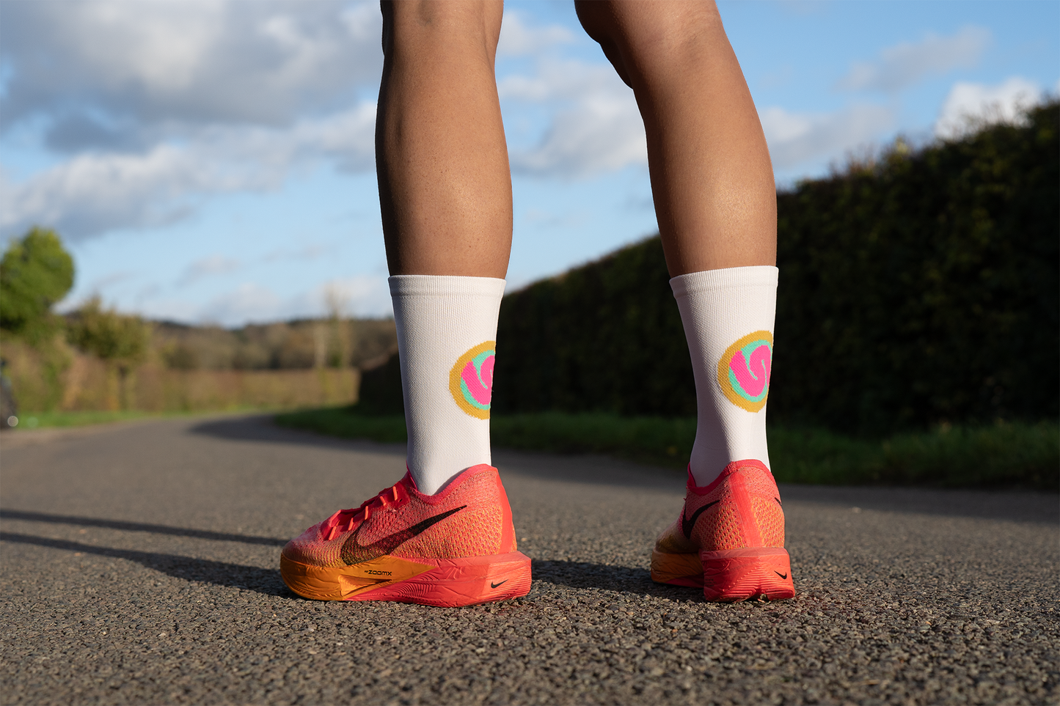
[INFO] Euclidean the shoe outsole @ (414,579)–the sock cuff @ (445,287): 243 millimeters
[INFO] measured depth of the running shoe @ (414,547): 895 millimeters
[INFO] the sock cuff @ (445,287) z-depth: 895 millimeters
[INFO] depth at the shoe outsole @ (414,579): 896 millimeters
[INFO] range to the white crew sock @ (447,370): 910 millimeters
